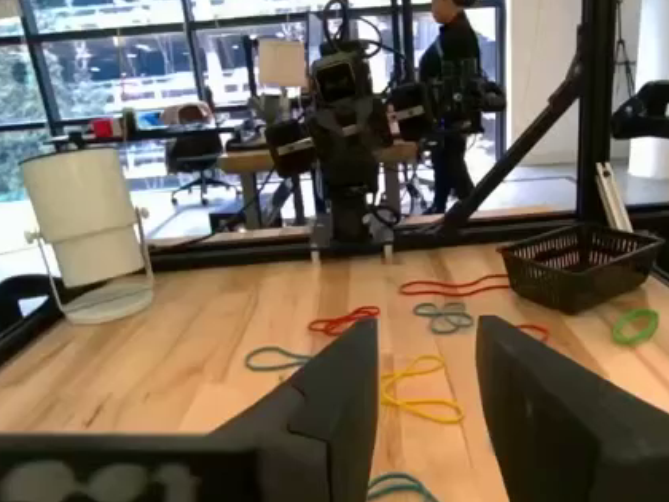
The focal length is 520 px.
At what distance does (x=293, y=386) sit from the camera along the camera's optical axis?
0.246ft

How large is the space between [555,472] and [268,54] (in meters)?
2.821

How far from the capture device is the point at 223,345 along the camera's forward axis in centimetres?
55.1

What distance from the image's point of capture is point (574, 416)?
0.063 m

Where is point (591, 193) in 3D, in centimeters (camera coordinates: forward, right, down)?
(70.1, 36.6, -8.2)

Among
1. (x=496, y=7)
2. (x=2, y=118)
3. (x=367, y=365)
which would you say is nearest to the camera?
(x=367, y=365)

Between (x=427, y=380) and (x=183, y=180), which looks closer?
(x=427, y=380)

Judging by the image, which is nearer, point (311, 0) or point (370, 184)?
point (370, 184)

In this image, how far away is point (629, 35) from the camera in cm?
345.1

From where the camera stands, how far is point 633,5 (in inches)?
133.89

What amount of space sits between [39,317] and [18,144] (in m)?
4.416

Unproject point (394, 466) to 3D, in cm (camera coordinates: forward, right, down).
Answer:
(34.9, 4.1, 14.7)

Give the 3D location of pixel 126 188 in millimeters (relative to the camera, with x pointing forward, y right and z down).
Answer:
(652, -250, -75)

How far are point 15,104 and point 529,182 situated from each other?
3.984m

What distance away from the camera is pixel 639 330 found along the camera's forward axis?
1.531ft

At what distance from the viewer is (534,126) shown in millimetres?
709

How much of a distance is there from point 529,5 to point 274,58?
2244 mm

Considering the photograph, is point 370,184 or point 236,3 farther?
point 236,3

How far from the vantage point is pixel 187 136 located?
405.3 centimetres

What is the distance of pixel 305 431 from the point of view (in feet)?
0.204

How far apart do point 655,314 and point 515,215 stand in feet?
1.161

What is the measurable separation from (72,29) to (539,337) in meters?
4.603

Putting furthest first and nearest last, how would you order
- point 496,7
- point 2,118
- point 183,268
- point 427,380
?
point 2,118
point 496,7
point 183,268
point 427,380
